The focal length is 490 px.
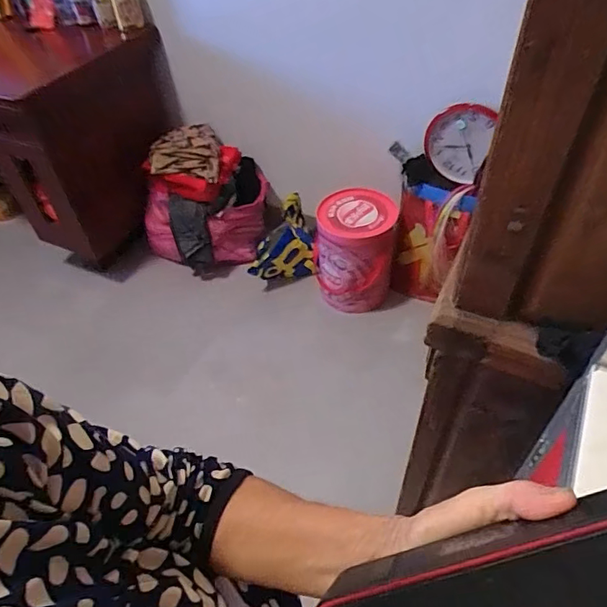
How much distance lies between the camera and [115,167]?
5.765 feet

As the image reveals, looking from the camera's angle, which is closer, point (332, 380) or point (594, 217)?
point (594, 217)

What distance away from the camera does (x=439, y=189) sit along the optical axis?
1.47 metres

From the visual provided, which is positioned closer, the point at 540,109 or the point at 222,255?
the point at 540,109

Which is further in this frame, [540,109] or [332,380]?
[332,380]

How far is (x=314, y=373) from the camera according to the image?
6.019ft

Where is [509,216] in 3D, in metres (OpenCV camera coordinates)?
(0.179, -0.075, 0.424)

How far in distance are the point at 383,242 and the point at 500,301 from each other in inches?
39.46

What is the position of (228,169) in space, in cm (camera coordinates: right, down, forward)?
(-27.2, -48.5, 176.6)

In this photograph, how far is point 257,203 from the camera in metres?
1.80

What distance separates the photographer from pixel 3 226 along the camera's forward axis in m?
2.16

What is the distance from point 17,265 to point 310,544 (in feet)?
7.21

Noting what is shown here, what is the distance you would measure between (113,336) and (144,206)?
1.842ft

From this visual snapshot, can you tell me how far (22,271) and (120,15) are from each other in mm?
1118

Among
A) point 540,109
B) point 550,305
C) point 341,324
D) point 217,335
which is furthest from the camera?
point 217,335

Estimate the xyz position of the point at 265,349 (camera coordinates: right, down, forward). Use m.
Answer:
(-0.147, 0.181, 1.916)

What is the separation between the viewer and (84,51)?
1.79m

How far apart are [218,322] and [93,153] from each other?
758 mm

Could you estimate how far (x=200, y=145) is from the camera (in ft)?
5.55

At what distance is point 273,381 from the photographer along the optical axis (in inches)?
74.83

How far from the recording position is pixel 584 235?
40.4cm

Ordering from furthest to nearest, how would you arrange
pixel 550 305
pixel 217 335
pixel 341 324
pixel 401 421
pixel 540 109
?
pixel 217 335 > pixel 341 324 > pixel 401 421 > pixel 550 305 > pixel 540 109

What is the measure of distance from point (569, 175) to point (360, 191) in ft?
4.33
